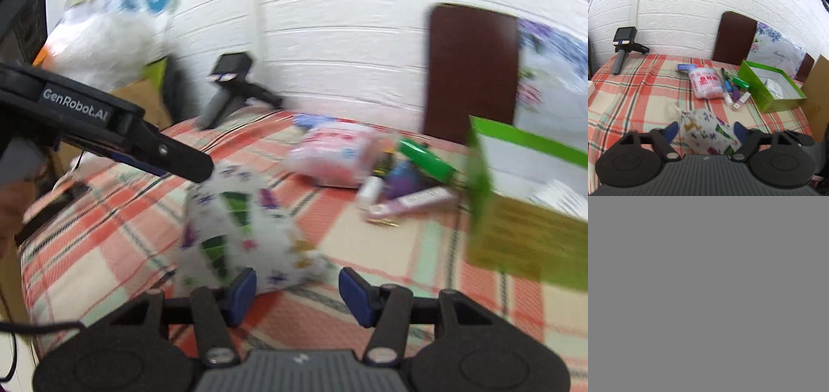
excess range of the spot at [640, 125] relative to the spot at [741, 154] (cm): 14.1
the spot at [678, 67] depth estimate (cm): 31.7
depth reading for the spot at [709, 60] (cm): 49.4
